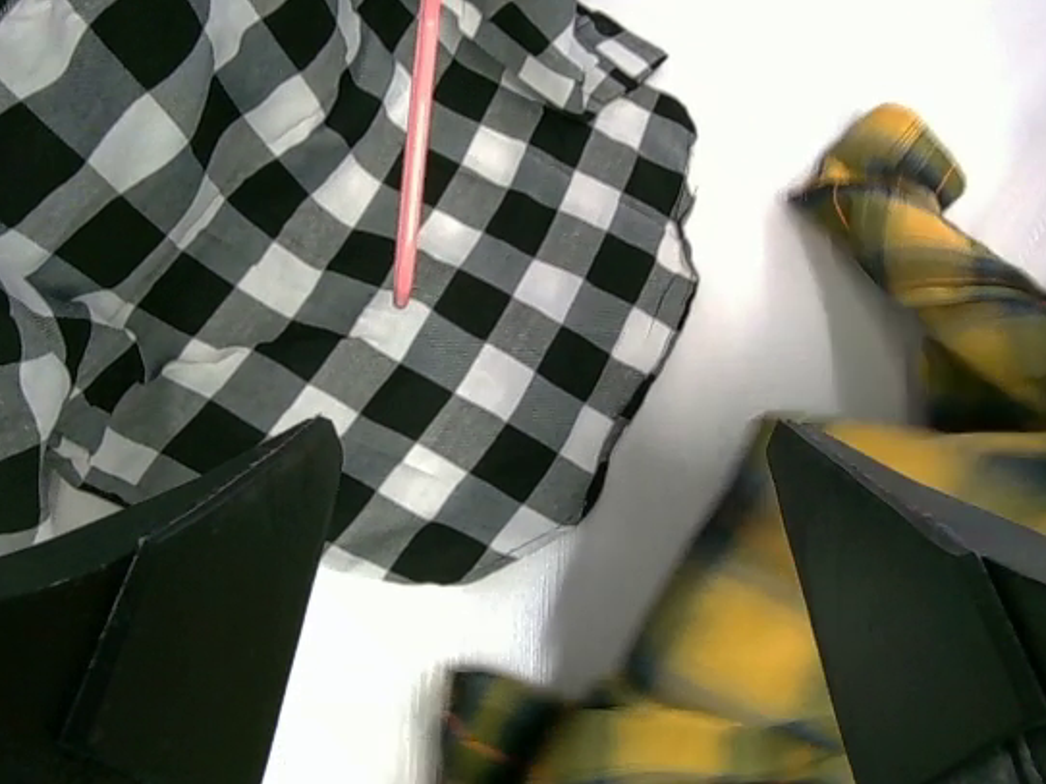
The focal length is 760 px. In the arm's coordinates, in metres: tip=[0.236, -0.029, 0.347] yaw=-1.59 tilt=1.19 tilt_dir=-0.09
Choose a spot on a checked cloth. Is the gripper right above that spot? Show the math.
Checked cloth: pixel (236, 197)
Going straight down, the gripper lands at: (458, 536)
Gap right in the picture ≈ -0.145 m
Gap up in the picture ≈ 0.186 m
Picture right, in the arm's axes = (cos(yaw), sin(yaw)) = (cos(-1.59), sin(-1.59)) = (-0.019, -1.000)
Picture up, in the arm's axes = (-sin(yaw), cos(yaw)) = (1.000, -0.019)
Move = gap right × picture right + gap up × picture up = -0.145 × (-0.019, -1.000) + 0.186 × (1.000, -0.019) = (0.189, 0.141) m
Goal = tip + move = (0.236, -0.029) + (0.189, 0.141) = (0.425, 0.112) m
Distance to move = √(0.189² + 0.141²) = 0.236 m
Lined up (within 0.02 m)? 0.236 ≥ 0.02, so no
